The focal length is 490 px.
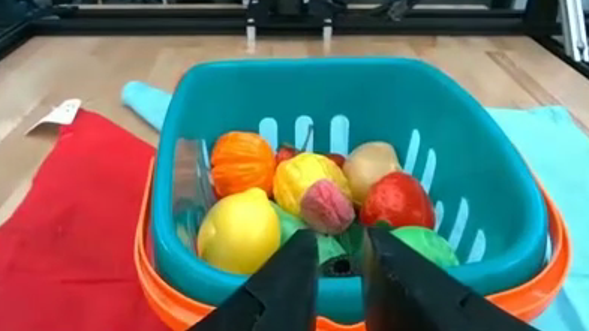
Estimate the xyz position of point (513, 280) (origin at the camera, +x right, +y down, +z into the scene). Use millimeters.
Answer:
(77, 41, 171)

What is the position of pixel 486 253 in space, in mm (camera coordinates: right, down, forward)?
(92, 43, 232)

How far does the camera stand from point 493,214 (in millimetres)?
232

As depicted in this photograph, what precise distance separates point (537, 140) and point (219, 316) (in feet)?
1.443

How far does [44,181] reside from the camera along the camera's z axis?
0.369m

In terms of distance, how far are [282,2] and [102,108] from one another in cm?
31.3

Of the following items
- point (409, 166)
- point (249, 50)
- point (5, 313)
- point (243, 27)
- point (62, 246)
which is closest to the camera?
point (5, 313)

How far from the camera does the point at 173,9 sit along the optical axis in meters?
0.751

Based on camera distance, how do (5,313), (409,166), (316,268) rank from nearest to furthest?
(316,268), (5,313), (409,166)

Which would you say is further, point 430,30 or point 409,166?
point 430,30

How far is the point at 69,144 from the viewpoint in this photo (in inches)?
16.27

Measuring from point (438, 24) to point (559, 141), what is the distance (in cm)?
33.5

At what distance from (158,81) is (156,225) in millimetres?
401

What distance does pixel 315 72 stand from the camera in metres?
0.348

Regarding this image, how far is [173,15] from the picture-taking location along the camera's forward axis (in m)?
0.728

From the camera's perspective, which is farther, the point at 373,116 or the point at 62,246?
the point at 373,116

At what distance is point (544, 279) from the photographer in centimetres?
17.4

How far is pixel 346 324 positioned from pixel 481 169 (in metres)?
0.128

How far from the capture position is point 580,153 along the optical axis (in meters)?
0.417

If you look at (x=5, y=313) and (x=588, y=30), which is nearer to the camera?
(x=5, y=313)

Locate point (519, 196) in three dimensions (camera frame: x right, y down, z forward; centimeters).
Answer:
(9.6, 1.3, 20.6)

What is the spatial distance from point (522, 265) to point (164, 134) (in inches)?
6.48

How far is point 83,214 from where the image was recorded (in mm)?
337
